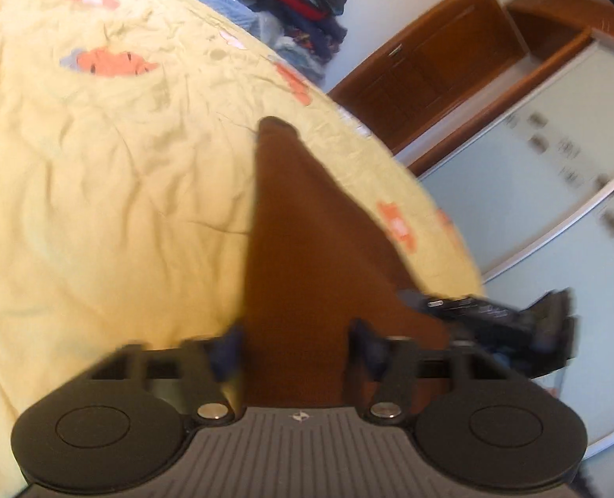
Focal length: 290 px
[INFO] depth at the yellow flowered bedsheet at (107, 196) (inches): 5.2
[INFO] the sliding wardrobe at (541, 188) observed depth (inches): 35.3
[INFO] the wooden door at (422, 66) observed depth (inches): 78.1
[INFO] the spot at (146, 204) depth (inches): 5.9
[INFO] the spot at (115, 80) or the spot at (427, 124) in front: spot at (115, 80)
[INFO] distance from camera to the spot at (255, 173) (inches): 9.5
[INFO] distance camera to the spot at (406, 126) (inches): 96.1
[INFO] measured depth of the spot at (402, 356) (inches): 3.4
